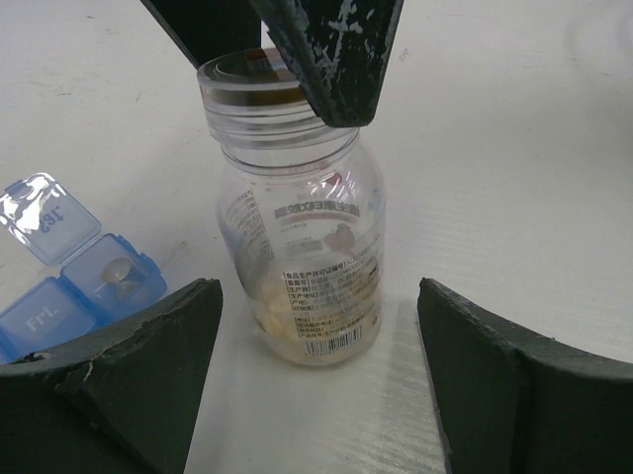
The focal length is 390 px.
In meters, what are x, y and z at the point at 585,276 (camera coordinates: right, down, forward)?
(0.110, 0.015, 0.158)

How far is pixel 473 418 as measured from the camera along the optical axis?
9.6cm

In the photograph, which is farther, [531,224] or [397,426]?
[531,224]

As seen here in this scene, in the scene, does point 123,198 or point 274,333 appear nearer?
point 274,333

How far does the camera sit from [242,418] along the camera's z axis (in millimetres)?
140

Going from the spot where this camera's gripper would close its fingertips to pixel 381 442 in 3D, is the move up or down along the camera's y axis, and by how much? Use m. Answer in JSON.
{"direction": "down", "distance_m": 0.050}

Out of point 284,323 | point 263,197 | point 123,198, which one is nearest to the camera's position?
point 263,197

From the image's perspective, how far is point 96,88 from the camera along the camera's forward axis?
11.88 inches

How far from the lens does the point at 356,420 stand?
135 mm

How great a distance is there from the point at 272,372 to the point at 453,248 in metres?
0.095

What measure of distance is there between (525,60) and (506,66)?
14 millimetres

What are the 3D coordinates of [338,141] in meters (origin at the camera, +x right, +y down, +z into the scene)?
(0.005, -0.022, 0.085)

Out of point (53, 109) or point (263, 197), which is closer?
point (263, 197)

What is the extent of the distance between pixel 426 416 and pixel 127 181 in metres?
0.202

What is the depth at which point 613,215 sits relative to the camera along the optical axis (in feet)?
0.572

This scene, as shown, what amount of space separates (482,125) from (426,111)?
1.34 inches

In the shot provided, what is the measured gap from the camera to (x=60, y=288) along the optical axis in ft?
0.515

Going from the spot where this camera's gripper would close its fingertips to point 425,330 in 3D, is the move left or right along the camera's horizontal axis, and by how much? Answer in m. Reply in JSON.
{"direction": "right", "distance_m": 0.039}

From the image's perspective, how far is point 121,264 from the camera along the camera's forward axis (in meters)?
0.165

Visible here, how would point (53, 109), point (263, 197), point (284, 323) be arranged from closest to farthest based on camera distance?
point (263, 197) → point (284, 323) → point (53, 109)

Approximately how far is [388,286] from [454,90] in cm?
15.1

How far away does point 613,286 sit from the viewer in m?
0.154

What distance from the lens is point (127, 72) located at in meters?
0.310

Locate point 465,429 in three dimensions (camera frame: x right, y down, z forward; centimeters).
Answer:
(3.9, 5.0, 10.1)

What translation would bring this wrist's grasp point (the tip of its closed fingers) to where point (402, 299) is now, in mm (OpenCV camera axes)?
(35, 6, 12)

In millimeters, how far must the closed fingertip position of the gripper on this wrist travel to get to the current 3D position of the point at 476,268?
71

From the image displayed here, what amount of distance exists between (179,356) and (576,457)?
95 mm
